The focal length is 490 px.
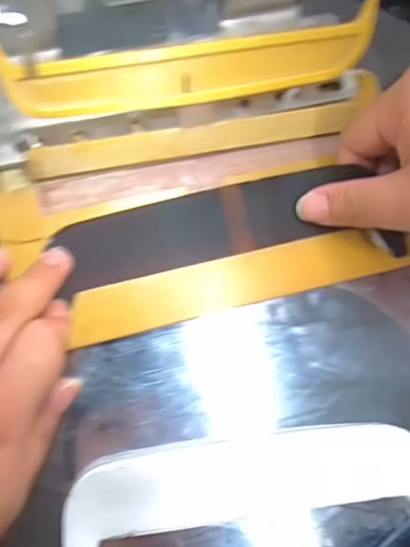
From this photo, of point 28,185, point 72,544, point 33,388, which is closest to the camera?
point 33,388

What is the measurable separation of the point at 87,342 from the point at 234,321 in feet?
0.262

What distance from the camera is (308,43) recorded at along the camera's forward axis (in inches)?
10.36

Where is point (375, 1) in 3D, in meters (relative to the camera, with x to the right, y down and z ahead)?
(0.084, -0.134, 0.257)

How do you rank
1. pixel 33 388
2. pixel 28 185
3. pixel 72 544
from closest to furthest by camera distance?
pixel 33 388, pixel 72 544, pixel 28 185

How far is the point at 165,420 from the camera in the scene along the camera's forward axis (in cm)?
26.2

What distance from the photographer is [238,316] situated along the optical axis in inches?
10.66

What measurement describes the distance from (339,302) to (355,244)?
0.033 m

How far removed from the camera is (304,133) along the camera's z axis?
279 millimetres

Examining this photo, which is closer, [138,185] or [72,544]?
[72,544]

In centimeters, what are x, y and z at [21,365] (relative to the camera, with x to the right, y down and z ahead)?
(-7.7, 3.9, 20.2)

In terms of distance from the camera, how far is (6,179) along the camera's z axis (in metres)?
0.252

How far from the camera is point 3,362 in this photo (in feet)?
0.659

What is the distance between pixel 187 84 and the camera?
0.251 m

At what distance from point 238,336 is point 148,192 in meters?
0.092

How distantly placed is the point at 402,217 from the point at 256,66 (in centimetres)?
10.8

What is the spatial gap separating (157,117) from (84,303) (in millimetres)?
106

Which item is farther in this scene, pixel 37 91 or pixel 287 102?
pixel 287 102

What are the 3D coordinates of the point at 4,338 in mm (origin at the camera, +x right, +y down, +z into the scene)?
(-86, 28, 206)

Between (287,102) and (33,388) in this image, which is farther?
(287,102)

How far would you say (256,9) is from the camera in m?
0.280

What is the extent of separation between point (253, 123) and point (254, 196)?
3.8 cm

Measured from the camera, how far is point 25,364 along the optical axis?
203 mm
